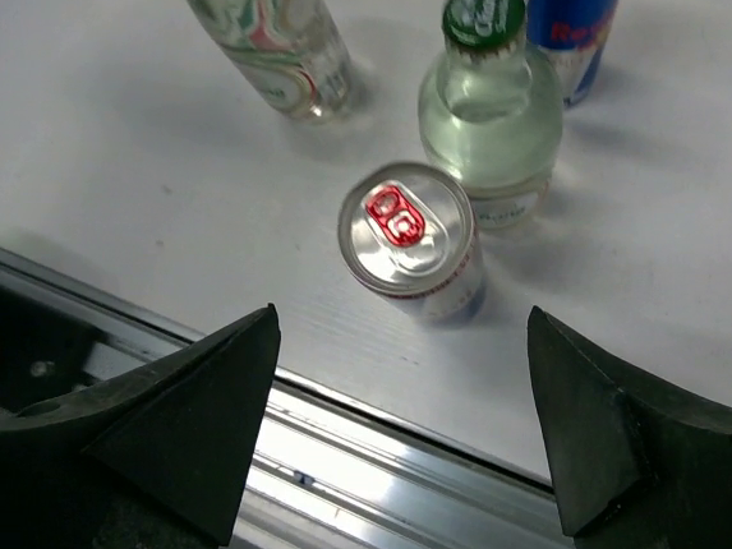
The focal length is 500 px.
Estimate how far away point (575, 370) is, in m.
0.102
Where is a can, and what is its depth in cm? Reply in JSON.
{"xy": [406, 226], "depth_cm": 18.3}
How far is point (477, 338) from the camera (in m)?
0.301
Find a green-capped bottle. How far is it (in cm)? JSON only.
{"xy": [489, 105], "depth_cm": 18.7}
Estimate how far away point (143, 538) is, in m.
0.080
